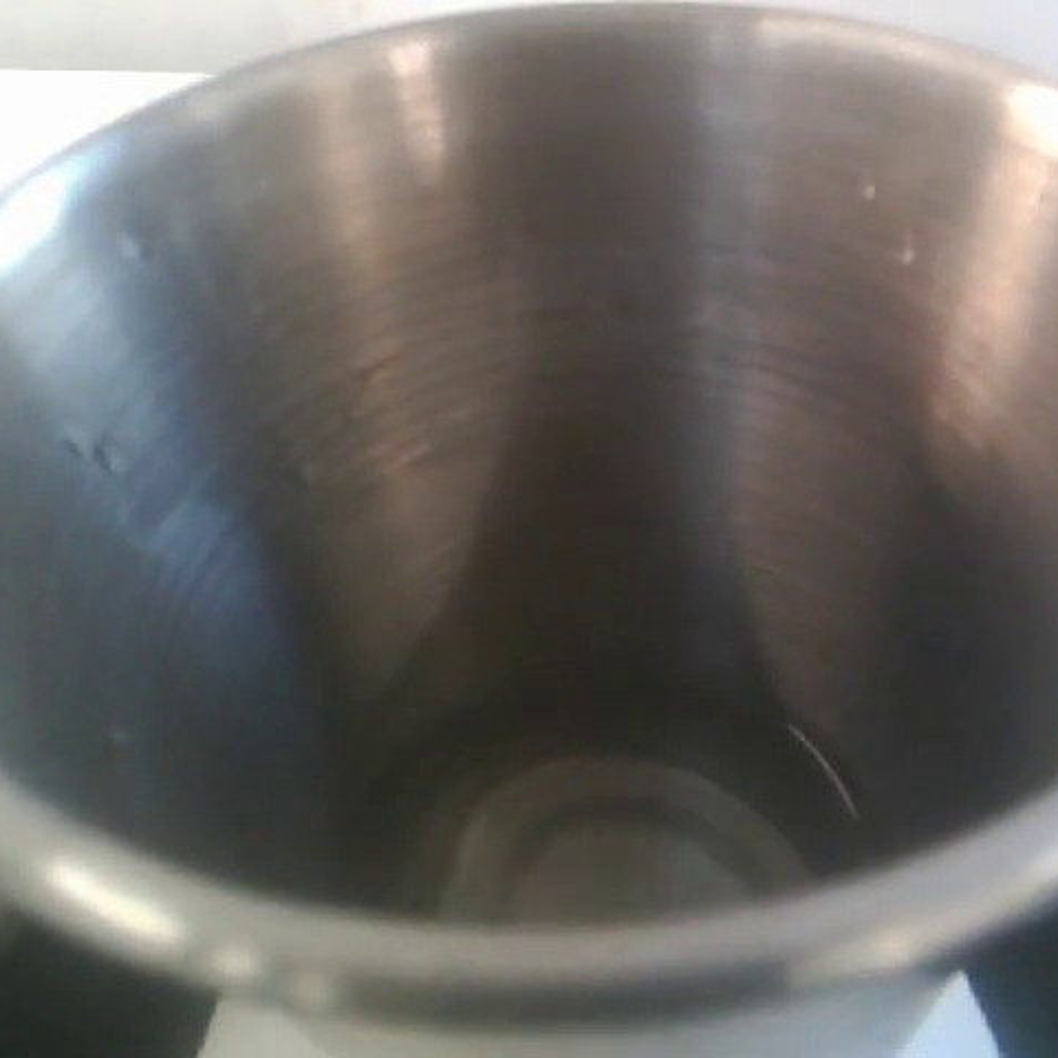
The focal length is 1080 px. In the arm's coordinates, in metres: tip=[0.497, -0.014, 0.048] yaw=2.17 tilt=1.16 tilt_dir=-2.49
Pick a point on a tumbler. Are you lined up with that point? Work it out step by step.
Tumbler: pixel (594, 441)
Spot straight below the gripper: (632, 982)
Gap right in the picture ~ 0.001 m
Gap up in the picture ~ 0.039 m
Picture right, in the arm's axes = (cos(yaw), sin(yaw)) = (cos(2.17), sin(2.17)) = (-0.564, 0.826)
Picture up, in the arm's axes = (-sin(yaw), cos(yaw)) = (-0.826, -0.564)
Move = gap right * picture right + gap up * picture up = 0.001 * (-0.564, 0.826) + 0.039 * (-0.826, -0.564) = (-0.033, -0.021) m
Goal = tip + move = (0.497, -0.014) + (-0.033, -0.021) = (0.464, -0.035) m
Distance to move = sqrt((-0.033)**2 + (-0.021)**2) = 0.039 m
Lined up (within 0.02 m)? 0.039 >= 0.02, so no
